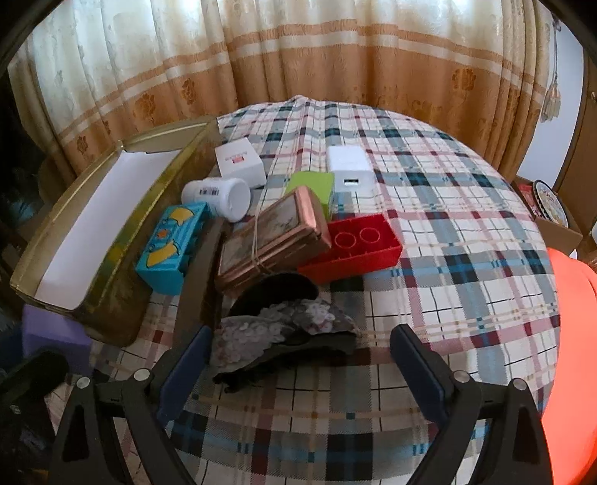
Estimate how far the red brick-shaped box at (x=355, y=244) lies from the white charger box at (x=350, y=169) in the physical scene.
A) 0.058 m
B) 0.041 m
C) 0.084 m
C
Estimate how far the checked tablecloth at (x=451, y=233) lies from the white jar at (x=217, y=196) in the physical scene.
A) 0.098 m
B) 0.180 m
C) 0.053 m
B
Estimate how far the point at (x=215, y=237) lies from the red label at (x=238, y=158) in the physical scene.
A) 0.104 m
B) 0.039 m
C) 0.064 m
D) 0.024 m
A
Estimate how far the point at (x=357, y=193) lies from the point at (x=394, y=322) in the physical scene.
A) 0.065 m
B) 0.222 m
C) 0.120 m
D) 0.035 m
C
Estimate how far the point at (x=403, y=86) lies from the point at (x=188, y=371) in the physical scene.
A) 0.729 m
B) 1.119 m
A
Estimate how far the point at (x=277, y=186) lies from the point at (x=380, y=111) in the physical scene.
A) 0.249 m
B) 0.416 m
A
